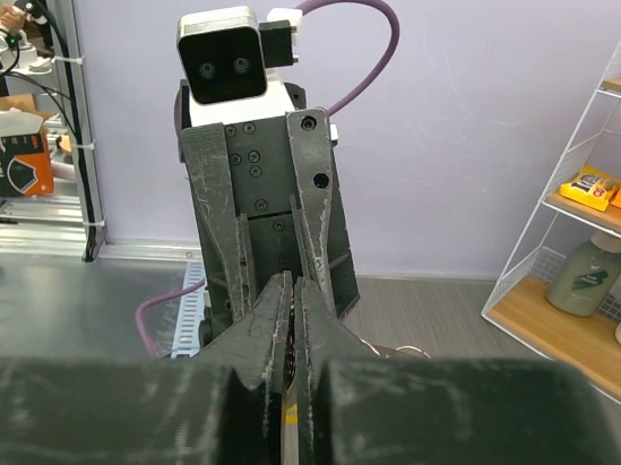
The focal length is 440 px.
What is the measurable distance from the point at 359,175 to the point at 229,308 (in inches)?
23.83

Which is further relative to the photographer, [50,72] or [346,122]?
[346,122]

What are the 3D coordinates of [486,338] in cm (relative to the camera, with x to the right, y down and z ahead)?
(29.5, 17.8, 74.3)

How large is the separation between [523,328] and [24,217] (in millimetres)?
940

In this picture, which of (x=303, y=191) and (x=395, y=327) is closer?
(x=303, y=191)

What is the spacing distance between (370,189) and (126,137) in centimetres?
42.8

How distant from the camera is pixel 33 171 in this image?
0.872 m

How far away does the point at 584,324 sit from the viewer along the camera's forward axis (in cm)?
78.8

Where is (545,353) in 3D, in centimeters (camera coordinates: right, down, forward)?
(38.5, 19.8, 72.6)

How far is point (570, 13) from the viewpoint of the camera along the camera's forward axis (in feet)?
2.206

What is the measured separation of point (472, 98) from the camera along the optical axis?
28.92 inches

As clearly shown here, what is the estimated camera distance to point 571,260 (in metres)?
0.780

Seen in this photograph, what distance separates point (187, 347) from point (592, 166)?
2.465ft

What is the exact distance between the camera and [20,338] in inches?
23.70

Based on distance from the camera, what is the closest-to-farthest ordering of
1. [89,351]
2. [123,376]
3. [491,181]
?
1. [123,376]
2. [89,351]
3. [491,181]

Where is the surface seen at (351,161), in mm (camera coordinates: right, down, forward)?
(71, -124, 779)

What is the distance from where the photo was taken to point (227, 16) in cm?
21.5

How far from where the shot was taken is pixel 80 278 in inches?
28.38

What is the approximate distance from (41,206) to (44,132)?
146 mm

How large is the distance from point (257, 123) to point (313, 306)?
0.134 m

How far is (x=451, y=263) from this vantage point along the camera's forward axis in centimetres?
93.6

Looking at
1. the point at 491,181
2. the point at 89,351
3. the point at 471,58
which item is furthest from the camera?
the point at 491,181

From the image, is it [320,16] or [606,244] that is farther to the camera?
[606,244]
